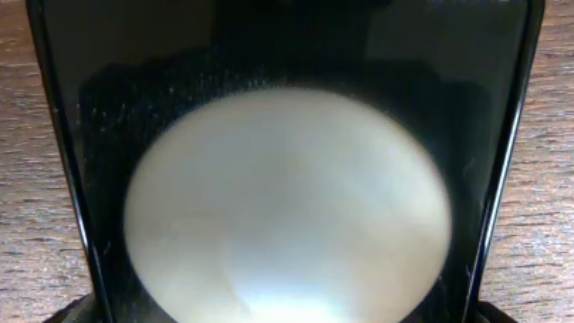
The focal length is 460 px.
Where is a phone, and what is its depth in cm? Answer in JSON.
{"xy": [179, 24], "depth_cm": 6.5}
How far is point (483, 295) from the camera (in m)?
0.10
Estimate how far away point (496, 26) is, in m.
0.07
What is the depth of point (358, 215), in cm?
7.4
